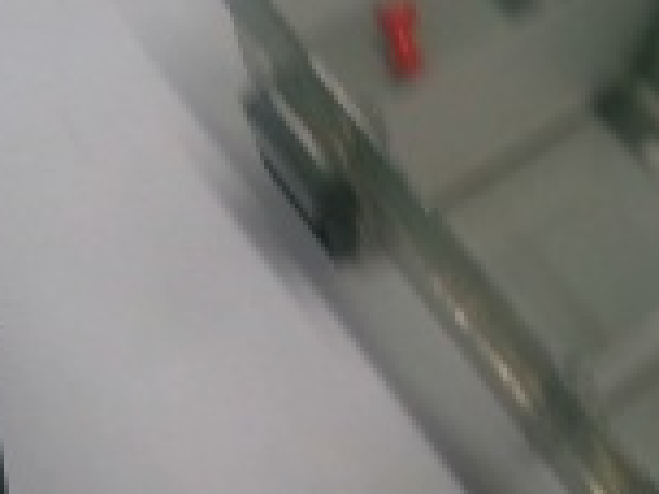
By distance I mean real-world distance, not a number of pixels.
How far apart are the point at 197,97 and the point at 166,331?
50mm

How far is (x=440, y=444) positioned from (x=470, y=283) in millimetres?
40

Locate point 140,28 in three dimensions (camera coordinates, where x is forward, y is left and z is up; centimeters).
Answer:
(20.2, 3.9, 4.5)

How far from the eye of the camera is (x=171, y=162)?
18.8 cm

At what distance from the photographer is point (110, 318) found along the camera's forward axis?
174 millimetres

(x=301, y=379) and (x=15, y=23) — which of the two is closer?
(x=301, y=379)

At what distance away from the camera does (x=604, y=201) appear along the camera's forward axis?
177 mm

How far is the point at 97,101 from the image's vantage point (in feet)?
0.639

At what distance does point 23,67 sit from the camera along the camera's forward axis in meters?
0.199

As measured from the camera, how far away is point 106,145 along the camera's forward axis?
19.0cm

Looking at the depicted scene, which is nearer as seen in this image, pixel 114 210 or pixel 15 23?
pixel 114 210

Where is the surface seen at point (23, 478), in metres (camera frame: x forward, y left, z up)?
(0.162, 0.053, -0.040)

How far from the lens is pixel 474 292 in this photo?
0.134 metres

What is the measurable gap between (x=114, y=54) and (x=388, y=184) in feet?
0.280

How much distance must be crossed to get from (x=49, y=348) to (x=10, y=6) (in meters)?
0.079

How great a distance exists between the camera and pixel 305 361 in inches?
6.64

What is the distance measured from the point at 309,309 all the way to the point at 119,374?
3.6cm

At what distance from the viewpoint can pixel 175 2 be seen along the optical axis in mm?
204

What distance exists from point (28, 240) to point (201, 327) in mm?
39

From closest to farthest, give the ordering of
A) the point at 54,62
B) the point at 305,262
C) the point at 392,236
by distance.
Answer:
the point at 392,236 → the point at 305,262 → the point at 54,62

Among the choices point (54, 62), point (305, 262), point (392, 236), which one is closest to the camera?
point (392, 236)

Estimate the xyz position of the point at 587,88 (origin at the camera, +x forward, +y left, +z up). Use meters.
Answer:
(0.175, -0.048, 0.029)
